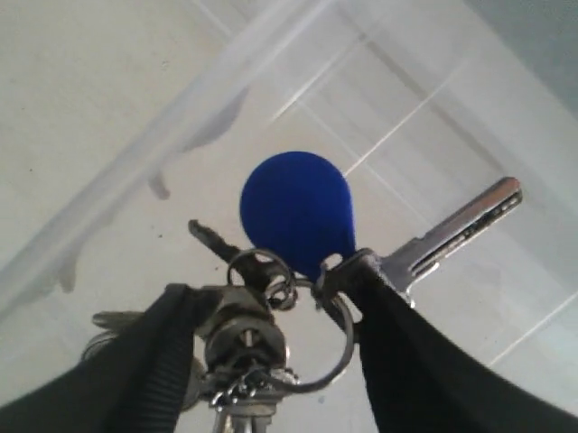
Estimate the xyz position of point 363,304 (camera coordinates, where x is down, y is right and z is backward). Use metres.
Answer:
(0.029, 0.020, -0.120)

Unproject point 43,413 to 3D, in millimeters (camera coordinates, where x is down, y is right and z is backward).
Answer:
(30, -34, -62)

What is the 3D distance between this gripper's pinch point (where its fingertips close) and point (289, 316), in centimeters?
15.5

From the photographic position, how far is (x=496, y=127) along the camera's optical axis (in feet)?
0.90

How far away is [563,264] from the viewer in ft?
0.91

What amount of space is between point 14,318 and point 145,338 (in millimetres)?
225

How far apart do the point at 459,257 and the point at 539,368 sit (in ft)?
0.28

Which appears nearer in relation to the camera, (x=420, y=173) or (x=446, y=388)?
(x=446, y=388)

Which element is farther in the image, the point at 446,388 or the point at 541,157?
the point at 541,157

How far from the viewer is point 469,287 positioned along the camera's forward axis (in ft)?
0.90

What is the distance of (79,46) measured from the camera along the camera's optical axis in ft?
0.88

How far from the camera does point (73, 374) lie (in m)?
0.07

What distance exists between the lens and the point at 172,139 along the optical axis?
0.883ft

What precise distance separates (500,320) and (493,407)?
0.774ft

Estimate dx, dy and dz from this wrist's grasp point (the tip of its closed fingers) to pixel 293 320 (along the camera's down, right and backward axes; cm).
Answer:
(4.3, 0.4, -15.0)

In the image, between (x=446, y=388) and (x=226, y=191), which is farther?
(x=226, y=191)

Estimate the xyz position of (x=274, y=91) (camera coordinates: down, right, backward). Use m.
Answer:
(-0.065, -0.008, -0.272)

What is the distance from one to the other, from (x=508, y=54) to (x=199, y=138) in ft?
0.65

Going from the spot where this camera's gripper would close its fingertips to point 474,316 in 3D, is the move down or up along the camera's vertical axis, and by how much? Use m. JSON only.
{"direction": "down", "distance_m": 0.041}

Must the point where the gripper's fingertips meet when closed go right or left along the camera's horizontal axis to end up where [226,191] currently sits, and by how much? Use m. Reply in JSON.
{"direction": "left", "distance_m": 0.037}

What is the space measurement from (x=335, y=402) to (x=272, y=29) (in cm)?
23.0

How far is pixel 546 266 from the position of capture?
0.28 m

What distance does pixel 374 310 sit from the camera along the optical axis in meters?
0.11

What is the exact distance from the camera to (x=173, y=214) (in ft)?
0.88

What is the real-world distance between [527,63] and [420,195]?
4.16 inches
